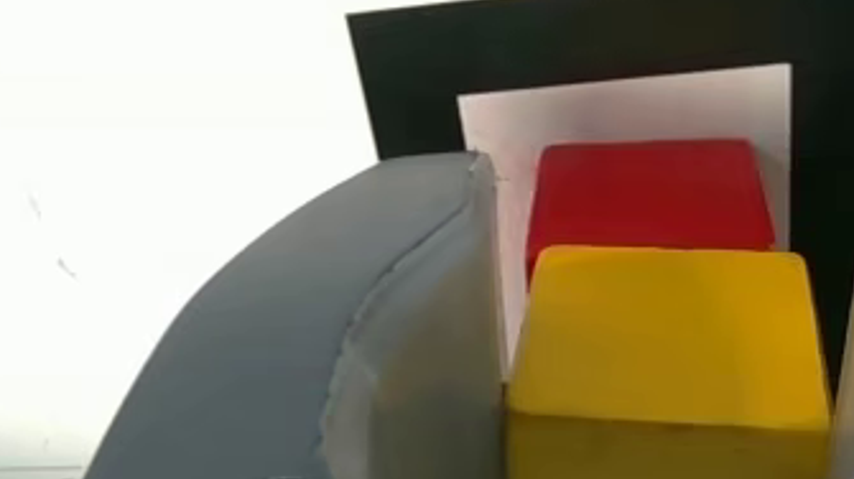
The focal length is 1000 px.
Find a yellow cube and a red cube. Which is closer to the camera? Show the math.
Yellow cube: at (664, 388), depth ≈ 12.0 cm
Red cube: at (648, 197), depth ≈ 17.0 cm
Compare the depths: 12.0 < 17.0
Closer to the camera: yellow cube
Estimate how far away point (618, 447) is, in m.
0.120
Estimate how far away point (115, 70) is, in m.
0.194
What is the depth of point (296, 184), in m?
0.203
